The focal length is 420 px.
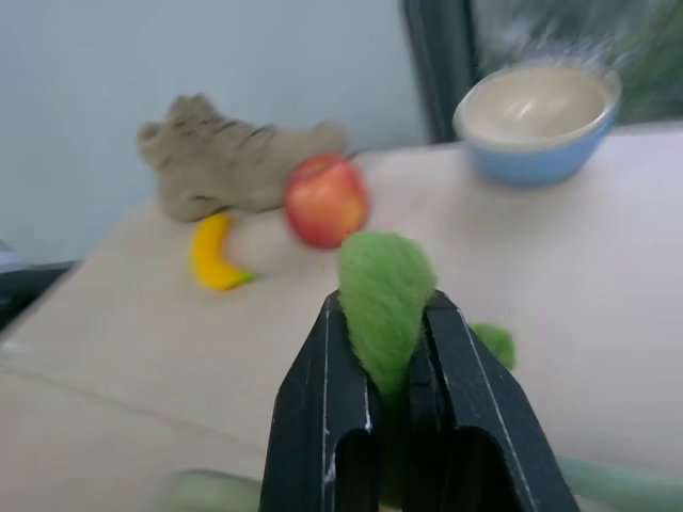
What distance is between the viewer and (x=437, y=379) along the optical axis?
6.2 cm

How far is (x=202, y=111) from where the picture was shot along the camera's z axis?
47.4 centimetres

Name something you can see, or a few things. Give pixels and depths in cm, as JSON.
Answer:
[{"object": "green plush keychain", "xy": [385, 293], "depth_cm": 7.0}]

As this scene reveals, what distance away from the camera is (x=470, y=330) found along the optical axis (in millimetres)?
68

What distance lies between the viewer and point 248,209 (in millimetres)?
484

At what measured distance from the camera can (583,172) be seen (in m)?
0.357

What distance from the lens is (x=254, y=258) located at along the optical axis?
428 millimetres

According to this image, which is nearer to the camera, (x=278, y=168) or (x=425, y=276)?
(x=425, y=276)

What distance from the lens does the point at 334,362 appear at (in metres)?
0.062

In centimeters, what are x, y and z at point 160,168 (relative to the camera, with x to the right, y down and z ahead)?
(-20.8, -10.5, 49.6)

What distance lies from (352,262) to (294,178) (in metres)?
0.324

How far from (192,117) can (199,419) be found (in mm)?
320

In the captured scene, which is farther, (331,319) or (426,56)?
(426,56)

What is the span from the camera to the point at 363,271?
72 mm

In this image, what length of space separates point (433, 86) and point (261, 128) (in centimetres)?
25.0

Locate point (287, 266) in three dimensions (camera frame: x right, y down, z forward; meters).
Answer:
(-0.046, 0.010, 0.403)

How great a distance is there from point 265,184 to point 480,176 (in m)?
0.225

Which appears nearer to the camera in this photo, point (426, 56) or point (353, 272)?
point (353, 272)
